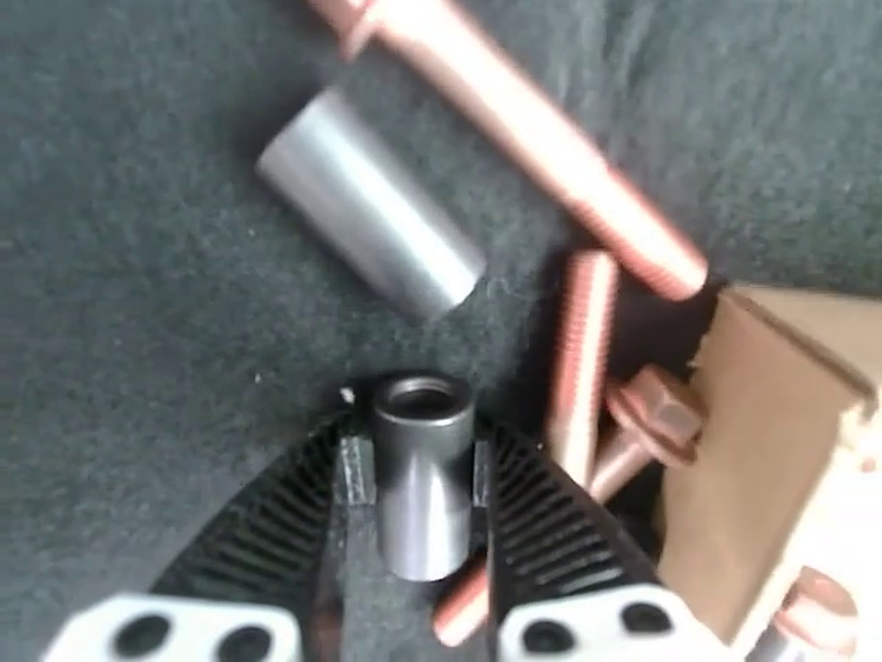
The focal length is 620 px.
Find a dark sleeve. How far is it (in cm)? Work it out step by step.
Position in the image: (418, 510)
Edge pixels: (424, 375), (424, 581)
Apparent size = 581 - 375 = 206 px
Real size ~ 4.0 cm
Distance from the camera = focal length * real size / apparent size = 620 * 4.0 / 206 = 12.0 cm
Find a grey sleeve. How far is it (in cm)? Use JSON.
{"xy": [370, 221], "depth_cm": 10.3}
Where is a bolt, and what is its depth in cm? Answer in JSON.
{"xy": [524, 131], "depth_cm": 10.9}
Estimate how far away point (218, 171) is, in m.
0.110
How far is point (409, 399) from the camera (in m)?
0.118
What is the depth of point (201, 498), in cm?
13.5
